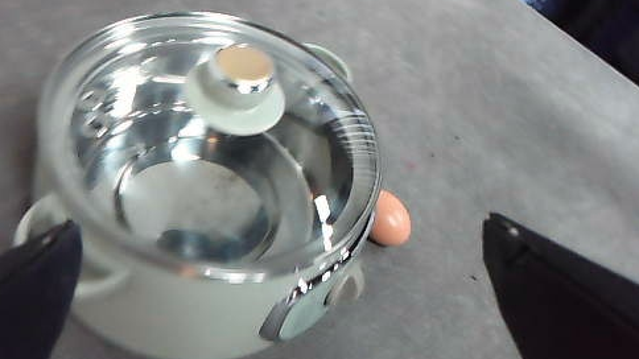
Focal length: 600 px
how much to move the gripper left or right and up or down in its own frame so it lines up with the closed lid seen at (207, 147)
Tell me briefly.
Shift 6.7 cm to the left and 14.0 cm down.
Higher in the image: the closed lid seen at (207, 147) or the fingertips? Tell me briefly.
The closed lid seen at (207, 147) is higher in the image.
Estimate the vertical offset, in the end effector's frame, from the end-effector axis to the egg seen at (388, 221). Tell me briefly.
You'd move 21.0 cm down.
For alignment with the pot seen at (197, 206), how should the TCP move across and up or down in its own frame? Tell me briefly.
Go 7.2 cm to the left and 17.7 cm down.
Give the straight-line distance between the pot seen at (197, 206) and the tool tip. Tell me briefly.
The gap is 38.2 cm.
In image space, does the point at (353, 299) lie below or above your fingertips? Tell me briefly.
In the picture, the point at (353, 299) is below the fingertips.
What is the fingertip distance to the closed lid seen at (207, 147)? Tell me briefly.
My estimate: 40.3 cm.
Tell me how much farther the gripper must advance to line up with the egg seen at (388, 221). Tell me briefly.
It's 36.4 cm.
